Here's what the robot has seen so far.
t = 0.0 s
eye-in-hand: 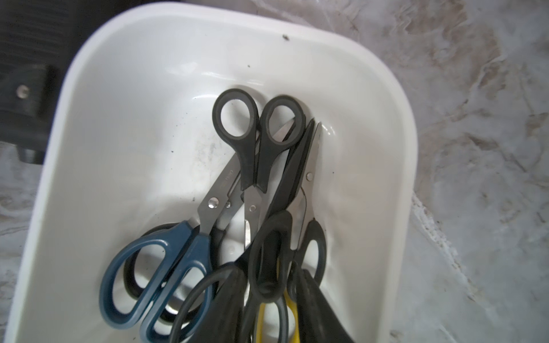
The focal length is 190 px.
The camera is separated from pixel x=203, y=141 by 6 inches.
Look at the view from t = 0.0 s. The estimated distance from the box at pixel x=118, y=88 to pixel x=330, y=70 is 4 inches.
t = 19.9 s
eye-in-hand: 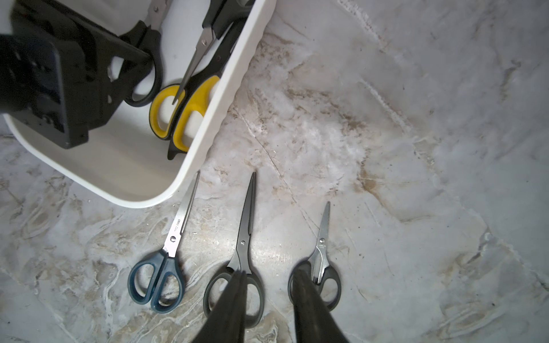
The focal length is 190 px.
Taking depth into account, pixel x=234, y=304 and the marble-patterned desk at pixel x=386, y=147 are 8 inches apart.
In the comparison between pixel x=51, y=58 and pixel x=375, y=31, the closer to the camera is pixel x=51, y=58.
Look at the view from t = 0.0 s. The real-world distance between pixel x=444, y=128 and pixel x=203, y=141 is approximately 7 inches.
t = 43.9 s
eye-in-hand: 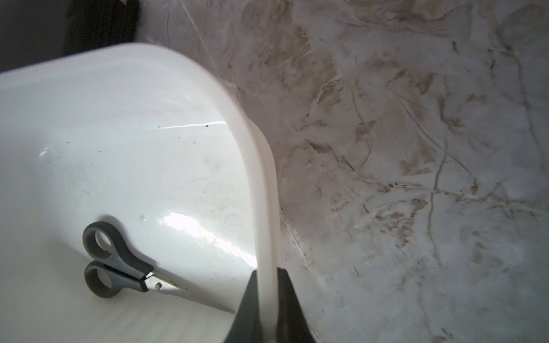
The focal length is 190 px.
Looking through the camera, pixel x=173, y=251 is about 6 inches away.
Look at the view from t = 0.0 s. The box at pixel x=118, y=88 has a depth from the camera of 4 inches.
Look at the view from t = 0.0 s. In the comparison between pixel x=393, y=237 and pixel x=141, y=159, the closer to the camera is pixel x=393, y=237.
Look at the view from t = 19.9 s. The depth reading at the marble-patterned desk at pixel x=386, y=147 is 8 inches.
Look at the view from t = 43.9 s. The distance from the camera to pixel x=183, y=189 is 6 inches.
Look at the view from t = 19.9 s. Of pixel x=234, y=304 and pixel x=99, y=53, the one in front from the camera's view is pixel x=234, y=304.
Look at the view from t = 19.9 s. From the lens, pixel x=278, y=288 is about 9 inches away.
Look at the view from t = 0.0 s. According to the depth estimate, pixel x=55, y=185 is 3 inches from the camera.
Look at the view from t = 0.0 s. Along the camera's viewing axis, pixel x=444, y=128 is 6 inches out.
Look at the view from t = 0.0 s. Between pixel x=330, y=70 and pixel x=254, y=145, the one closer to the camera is pixel x=330, y=70.
